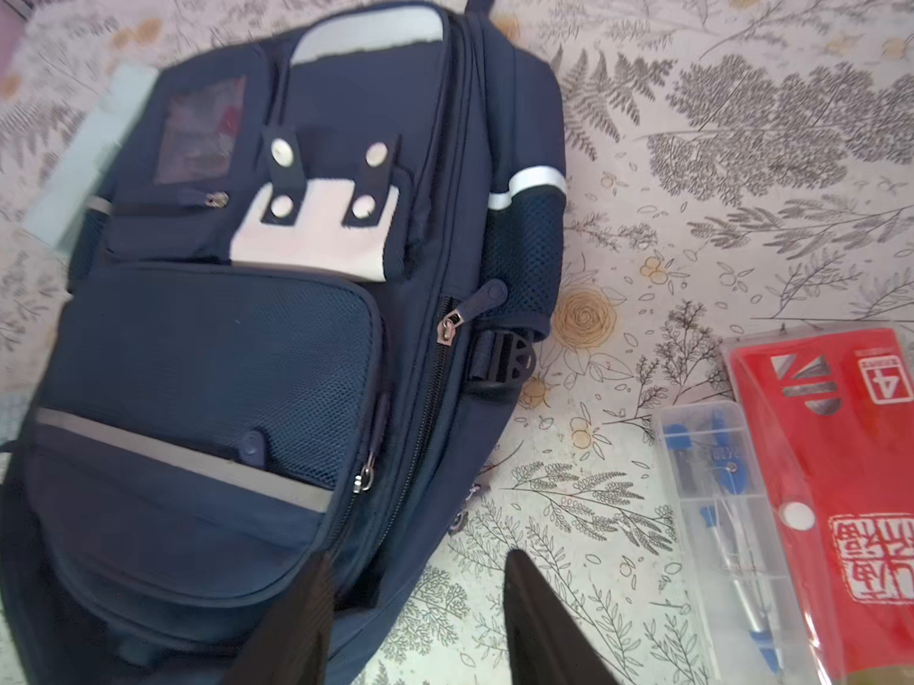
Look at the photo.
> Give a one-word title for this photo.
Backpack
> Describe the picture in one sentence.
A navy backpack lies on a floral-patterned surface beside a clear plastic case with blue items and a red packet, with dark gripper fingers at the bottom edge.
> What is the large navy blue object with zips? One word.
Backpack
> The red packet at (866, 506) sideways from the fingers: how far?
right: 22.1 cm
